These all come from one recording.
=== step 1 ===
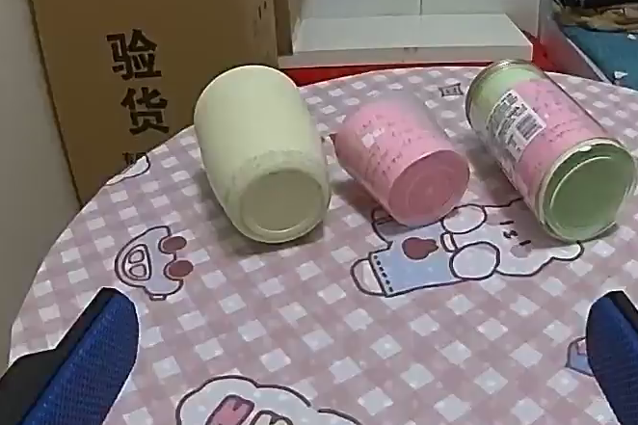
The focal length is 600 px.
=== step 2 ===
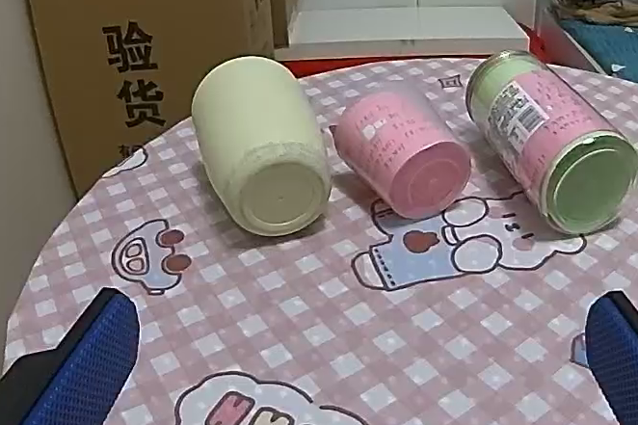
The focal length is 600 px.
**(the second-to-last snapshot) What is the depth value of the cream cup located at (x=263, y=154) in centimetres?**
Approximately 31.6 centimetres.

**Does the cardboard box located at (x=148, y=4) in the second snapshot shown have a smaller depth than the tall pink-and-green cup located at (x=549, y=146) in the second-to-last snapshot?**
No.

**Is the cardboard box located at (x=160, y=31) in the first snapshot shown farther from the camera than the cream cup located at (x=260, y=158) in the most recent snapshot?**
Yes.

